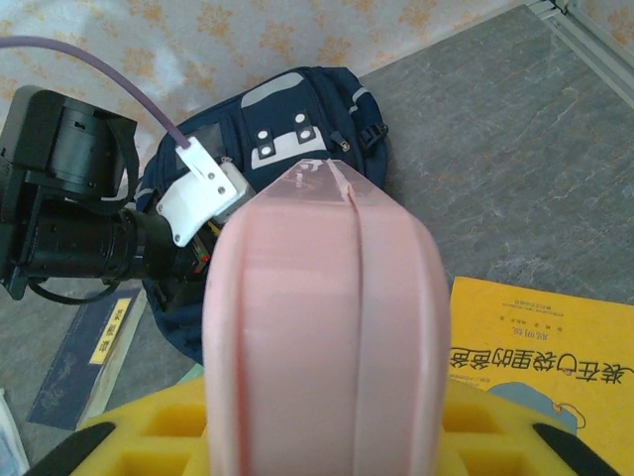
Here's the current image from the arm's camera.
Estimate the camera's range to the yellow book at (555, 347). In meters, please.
0.304 m

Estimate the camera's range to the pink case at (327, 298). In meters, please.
0.050 m

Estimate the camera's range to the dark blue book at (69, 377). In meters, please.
0.509 m

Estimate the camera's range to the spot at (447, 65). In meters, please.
0.556 m

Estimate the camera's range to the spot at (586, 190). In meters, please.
0.378 m

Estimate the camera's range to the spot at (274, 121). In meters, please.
0.554 m

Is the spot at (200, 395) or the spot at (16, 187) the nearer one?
The spot at (200, 395)

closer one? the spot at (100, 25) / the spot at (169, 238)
The spot at (169, 238)

